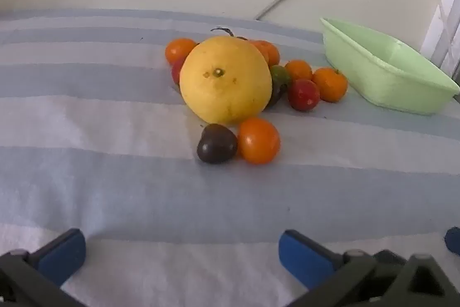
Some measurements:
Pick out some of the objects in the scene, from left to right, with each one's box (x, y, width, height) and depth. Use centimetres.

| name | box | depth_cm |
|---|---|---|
| orange cherry tomato | [165, 38, 33, 28] | 27.3 |
| yellow round fruit | [179, 36, 93, 89] | 20.2 |
| dark green tomato | [197, 124, 41, 40] | 19.7 |
| orange cherry tomato | [237, 118, 44, 47] | 19.7 |
| orange cherry tomato | [251, 40, 29, 27] | 28.9 |
| dark green tomato | [264, 76, 24, 35] | 26.0 |
| dark green tomato | [270, 65, 20, 20] | 26.1 |
| orange cherry tomato | [285, 60, 28, 21] | 27.4 |
| red cherry tomato | [288, 79, 32, 33] | 25.2 |
| orange cherry tomato | [313, 68, 35, 35] | 26.9 |

